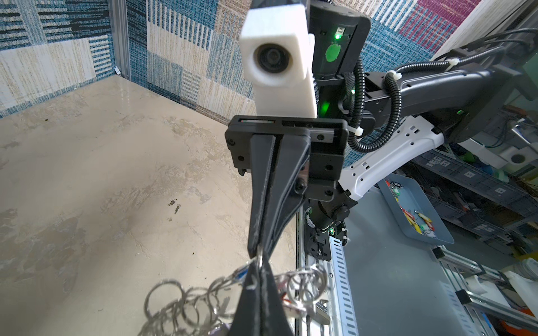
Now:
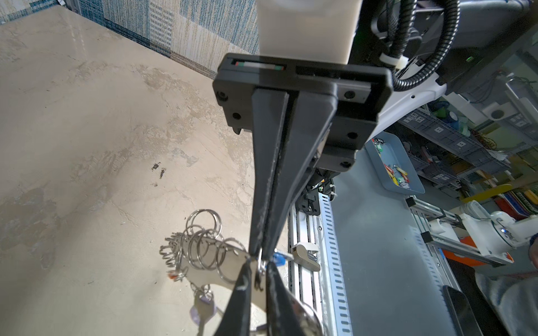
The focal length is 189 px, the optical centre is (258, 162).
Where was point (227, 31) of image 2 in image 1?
[244, 88]
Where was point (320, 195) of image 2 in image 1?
[331, 239]
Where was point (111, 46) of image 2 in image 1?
[149, 102]
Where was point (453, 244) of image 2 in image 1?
[501, 310]
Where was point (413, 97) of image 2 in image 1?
[412, 143]
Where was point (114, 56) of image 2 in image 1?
[150, 110]
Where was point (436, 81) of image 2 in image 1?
[432, 130]
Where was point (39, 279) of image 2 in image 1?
[58, 301]
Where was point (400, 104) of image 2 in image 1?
[401, 149]
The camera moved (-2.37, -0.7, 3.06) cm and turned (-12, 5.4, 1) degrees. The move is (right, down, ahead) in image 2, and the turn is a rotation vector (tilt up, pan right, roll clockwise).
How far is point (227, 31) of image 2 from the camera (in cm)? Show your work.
Same point in image 1: (244, 88)
Lens distortion: small, but non-square pixels can throw off triangulation
Depth by eye ≈ 57.5 cm
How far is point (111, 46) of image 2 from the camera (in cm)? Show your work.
Same point in image 1: (149, 102)
Lens distortion: small, but non-square pixels can throw off triangulation
Depth by eye ≈ 50.9 cm
